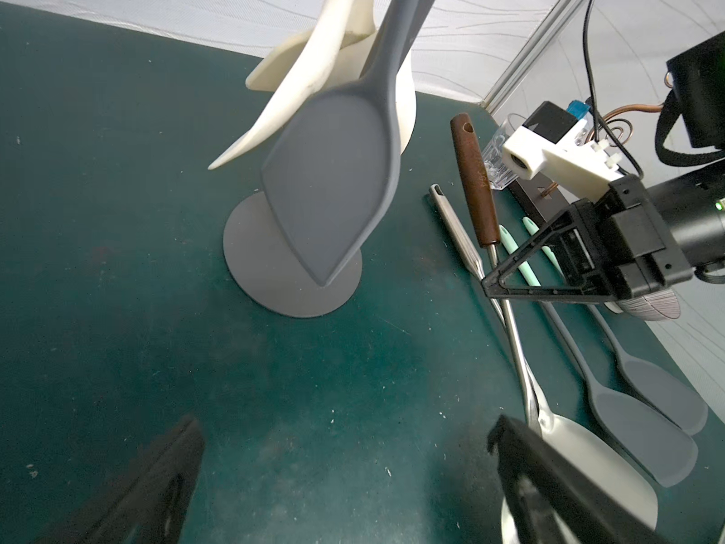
**Is the gap between the fingertips and the handle at pixel (469,161) smaller than 130 mm?
[A] No [B] Yes**
A

**How far to go forward till I'm level with the grey spatula at pixel (331,168)?
[A] 162 mm [B] 103 mm [C] 256 mm**
B

**Relative to the gripper's current aim, how far over and up or down is the grey spatula at pixel (331,168)?
[A] left: 9 mm, then up: 56 mm [B] left: 9 mm, then down: 56 mm**
A

